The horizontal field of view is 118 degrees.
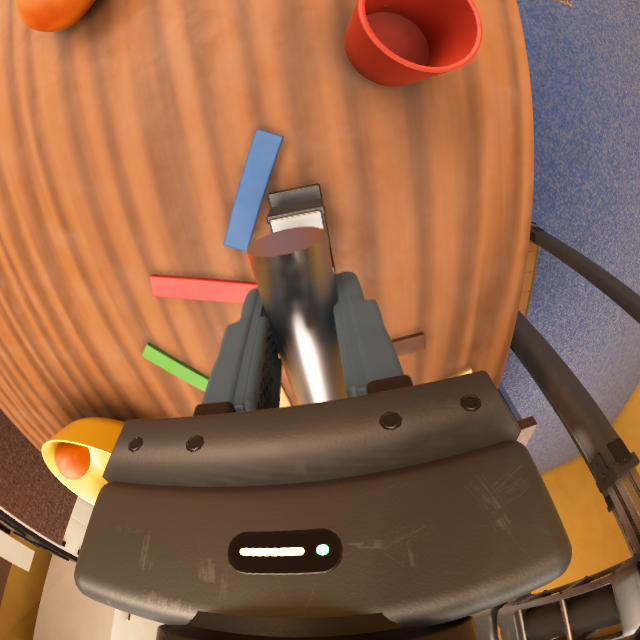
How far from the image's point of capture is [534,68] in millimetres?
683

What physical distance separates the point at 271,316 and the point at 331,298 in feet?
0.083

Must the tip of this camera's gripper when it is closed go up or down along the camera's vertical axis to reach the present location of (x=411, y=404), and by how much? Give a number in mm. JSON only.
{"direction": "down", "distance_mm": 26}

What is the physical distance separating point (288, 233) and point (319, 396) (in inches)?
3.00

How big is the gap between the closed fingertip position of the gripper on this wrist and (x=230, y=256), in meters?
0.189

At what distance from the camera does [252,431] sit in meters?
0.063

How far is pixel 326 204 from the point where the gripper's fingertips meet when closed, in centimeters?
16.9

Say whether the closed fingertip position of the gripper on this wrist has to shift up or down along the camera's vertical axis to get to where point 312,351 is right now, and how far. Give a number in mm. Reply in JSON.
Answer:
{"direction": "down", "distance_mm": 21}

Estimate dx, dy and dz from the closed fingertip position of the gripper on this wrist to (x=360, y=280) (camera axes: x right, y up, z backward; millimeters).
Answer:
(51, 35, -181)

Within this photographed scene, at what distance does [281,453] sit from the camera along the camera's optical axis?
5.8cm

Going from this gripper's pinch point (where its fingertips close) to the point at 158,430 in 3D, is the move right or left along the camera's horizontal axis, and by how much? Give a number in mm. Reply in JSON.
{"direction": "left", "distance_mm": 33}

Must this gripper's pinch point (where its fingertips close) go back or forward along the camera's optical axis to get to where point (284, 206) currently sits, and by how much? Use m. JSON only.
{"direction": "forward", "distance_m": 0.114}

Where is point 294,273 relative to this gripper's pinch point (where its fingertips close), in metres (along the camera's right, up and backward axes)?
(-0.002, 0.009, 0.044)

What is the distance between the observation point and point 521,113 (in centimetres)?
22.7

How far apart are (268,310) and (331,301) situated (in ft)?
0.084

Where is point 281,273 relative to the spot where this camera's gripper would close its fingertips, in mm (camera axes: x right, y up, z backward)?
(-7, 9, 44)

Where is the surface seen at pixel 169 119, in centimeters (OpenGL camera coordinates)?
(-14.2, 18.9, -22.6)

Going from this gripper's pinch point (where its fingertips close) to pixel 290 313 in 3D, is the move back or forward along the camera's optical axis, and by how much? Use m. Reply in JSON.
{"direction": "back", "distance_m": 0.034}

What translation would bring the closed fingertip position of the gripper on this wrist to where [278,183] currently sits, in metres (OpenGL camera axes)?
(-0.032, 0.121, -0.119)

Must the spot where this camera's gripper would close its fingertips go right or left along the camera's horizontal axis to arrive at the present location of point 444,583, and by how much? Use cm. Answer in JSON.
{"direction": "right", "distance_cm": 2.5}
